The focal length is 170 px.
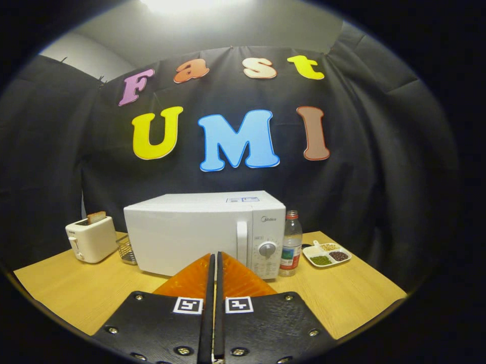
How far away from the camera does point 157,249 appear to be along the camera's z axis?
12.78 inches

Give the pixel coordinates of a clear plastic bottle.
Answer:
[291, 244]

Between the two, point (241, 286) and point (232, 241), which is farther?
point (232, 241)

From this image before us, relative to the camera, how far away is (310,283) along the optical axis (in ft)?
1.06

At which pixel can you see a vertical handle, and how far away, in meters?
[241, 243], 0.315 meters

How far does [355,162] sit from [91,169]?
1.46 metres

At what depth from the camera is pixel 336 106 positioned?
68.3cm

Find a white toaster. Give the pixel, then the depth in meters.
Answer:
(91,238), 0.337 meters

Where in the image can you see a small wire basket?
(126, 250)

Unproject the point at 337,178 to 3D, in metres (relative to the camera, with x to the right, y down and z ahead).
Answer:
(0.450, -0.022, 0.698)

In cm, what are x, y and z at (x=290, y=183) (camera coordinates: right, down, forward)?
(20.8, 0.7, 69.9)

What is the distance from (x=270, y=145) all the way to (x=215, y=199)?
15.08 inches

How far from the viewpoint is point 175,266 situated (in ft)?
1.09

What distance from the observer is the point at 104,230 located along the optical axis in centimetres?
41.9

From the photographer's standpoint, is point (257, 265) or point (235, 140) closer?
point (257, 265)

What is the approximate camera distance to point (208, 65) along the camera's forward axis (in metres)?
0.71

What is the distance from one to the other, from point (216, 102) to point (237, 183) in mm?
453

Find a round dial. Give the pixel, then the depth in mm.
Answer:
(267, 249), 326 mm

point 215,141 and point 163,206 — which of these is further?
point 215,141

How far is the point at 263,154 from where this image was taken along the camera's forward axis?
68.8 centimetres

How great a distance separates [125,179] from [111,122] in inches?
17.00

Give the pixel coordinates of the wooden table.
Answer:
[82, 288]

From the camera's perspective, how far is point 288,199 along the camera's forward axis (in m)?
0.70
